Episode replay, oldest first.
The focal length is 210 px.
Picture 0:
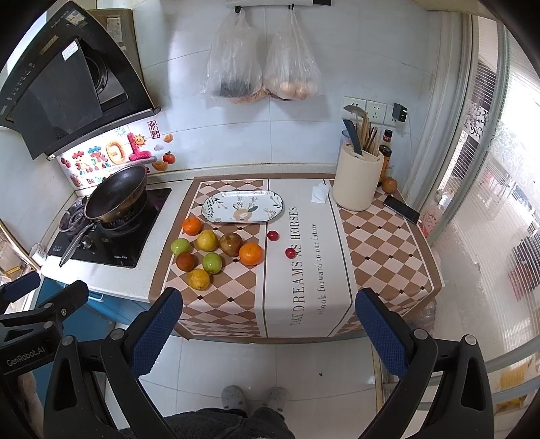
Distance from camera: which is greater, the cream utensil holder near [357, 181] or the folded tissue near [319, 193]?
folded tissue

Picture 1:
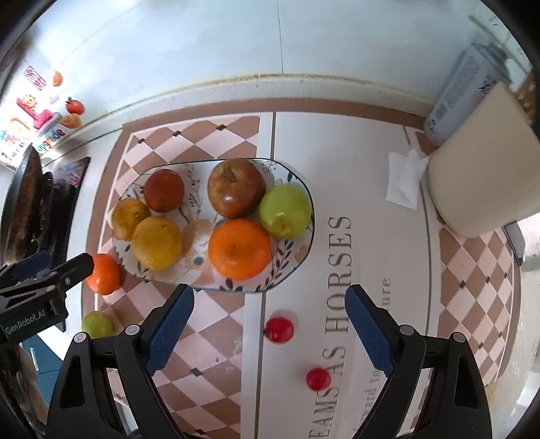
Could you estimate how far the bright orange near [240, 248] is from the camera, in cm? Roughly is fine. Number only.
19

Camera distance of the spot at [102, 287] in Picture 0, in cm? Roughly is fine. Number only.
51

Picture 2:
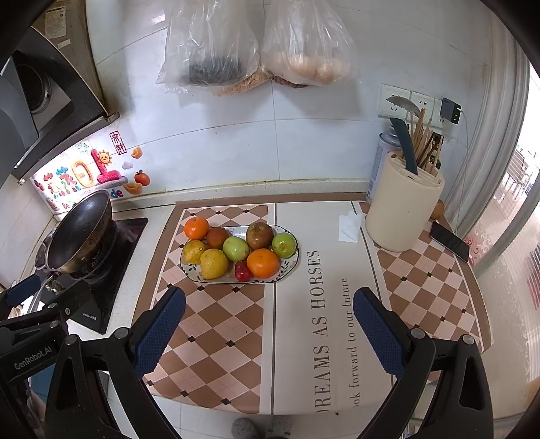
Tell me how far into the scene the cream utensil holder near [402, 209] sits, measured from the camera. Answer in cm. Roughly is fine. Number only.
36

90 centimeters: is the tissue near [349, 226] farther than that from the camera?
No

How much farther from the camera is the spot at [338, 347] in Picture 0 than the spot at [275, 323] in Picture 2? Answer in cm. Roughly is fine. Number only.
68

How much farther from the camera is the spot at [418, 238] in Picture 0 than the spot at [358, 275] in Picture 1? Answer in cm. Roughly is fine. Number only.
37

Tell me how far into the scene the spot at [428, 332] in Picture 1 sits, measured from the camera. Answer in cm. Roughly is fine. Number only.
19

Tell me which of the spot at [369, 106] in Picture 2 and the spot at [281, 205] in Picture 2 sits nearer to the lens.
spot at [369, 106] in Picture 2

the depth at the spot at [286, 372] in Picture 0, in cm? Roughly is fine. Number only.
97

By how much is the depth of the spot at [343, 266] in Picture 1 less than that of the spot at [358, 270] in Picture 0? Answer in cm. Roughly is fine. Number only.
30

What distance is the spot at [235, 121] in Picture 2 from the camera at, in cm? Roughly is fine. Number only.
46

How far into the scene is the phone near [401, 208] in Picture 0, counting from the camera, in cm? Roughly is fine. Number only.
68

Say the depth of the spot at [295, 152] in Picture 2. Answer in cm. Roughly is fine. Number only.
52

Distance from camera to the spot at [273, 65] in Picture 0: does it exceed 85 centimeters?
No

